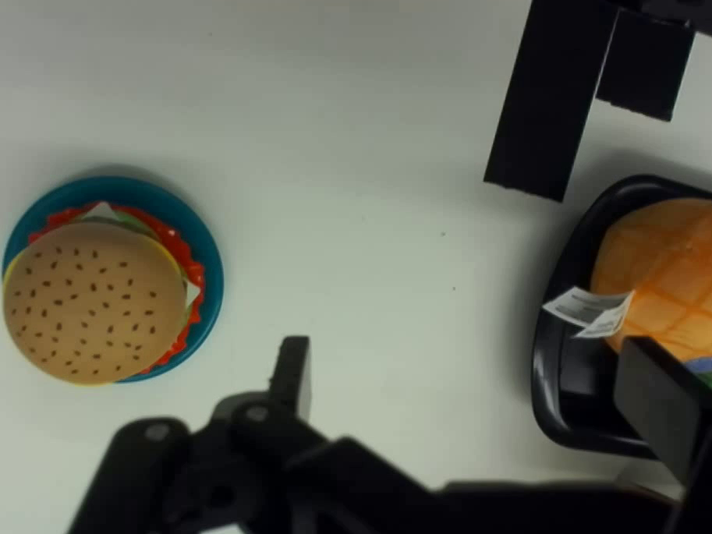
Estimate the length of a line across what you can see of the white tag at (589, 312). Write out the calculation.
True size ~ 3.4 cm
Edge pixels: (544, 309), (626, 316)
Size in pixels = sqrt((626 - 544)**2 + (316 - 309)**2) = 82 px
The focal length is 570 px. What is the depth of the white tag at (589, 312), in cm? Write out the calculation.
Depth = focal length * true size / size in pixels = 570 * 3.4 / 82 = 23.6 cm
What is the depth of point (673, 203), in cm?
28.1
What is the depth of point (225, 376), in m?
0.305
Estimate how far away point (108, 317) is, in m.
0.219
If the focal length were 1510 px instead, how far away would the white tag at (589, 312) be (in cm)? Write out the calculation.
Depth = focal length * true size / size in pixels = 1510 * 3.4 / 82 = 62.6 cm
